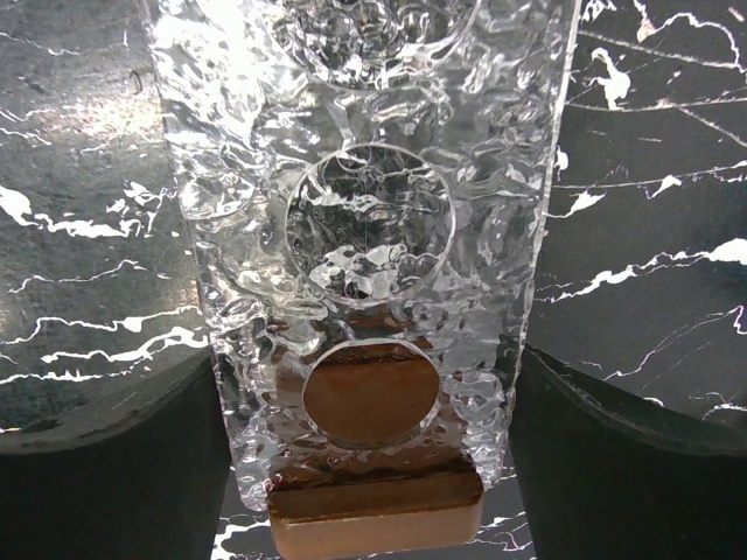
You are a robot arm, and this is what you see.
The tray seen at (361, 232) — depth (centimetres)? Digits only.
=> 9.0
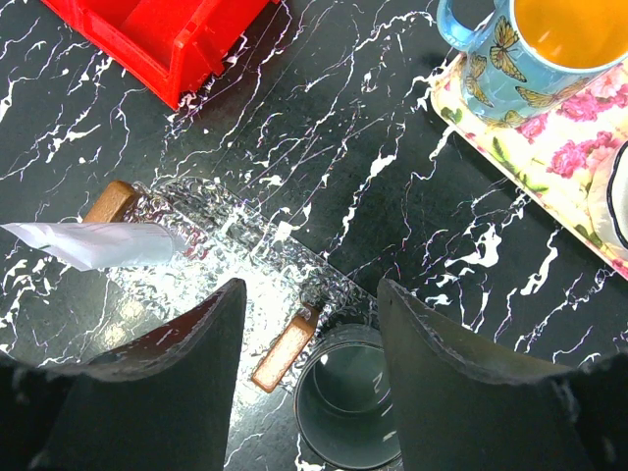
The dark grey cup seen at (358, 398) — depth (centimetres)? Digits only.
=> 34.1
